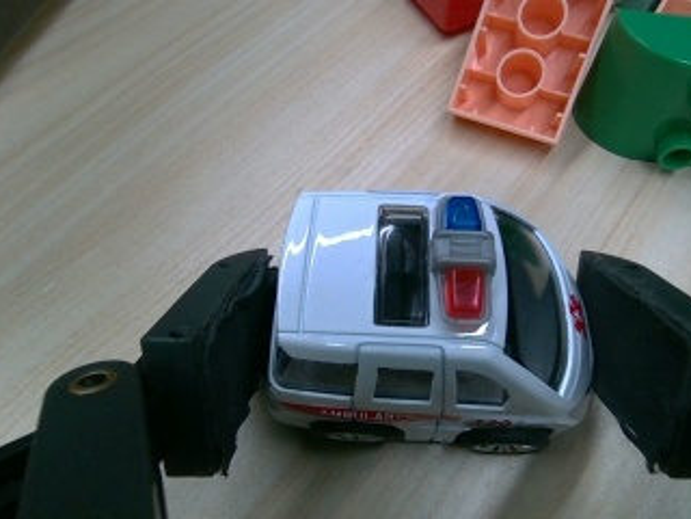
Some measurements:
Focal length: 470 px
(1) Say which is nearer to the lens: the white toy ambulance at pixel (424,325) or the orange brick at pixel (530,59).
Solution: the white toy ambulance
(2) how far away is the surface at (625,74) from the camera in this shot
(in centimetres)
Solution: about 11.2 centimetres
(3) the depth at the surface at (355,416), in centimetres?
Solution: about 7.8 centimetres
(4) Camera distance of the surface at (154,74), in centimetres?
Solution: about 15.6 centimetres
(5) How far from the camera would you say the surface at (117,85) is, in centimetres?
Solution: about 15.4 centimetres
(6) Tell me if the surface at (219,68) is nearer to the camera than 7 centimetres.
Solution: no
